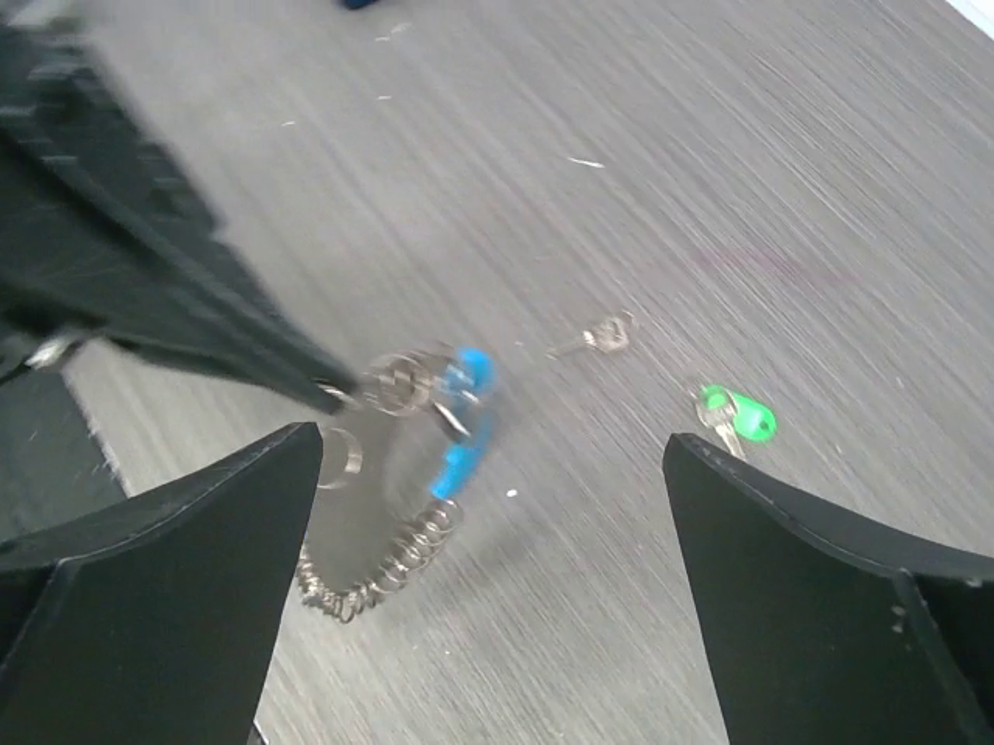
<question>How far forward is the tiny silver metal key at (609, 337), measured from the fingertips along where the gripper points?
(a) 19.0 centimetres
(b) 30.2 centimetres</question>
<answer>a</answer>
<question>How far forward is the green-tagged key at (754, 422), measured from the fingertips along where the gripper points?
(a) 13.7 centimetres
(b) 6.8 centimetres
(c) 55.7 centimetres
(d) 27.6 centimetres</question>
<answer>a</answer>
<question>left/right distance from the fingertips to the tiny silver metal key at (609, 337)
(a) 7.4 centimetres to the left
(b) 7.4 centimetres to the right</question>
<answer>b</answer>
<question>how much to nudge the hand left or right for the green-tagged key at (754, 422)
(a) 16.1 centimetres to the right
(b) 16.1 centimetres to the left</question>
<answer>a</answer>
